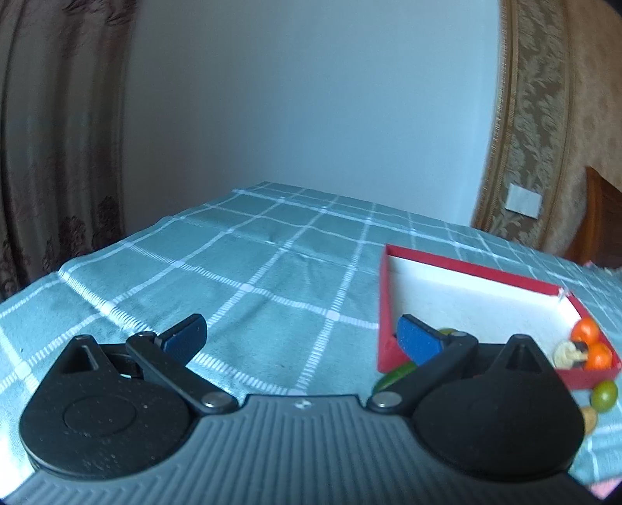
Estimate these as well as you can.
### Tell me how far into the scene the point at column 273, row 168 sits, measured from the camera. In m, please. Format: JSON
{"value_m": 0.872}

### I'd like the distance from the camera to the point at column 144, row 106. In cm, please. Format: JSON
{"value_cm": 78.7}

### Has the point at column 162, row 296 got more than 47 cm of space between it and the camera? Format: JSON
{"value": false}

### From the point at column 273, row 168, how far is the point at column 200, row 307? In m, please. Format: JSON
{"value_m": 0.696}

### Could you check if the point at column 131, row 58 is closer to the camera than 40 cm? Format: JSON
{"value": false}

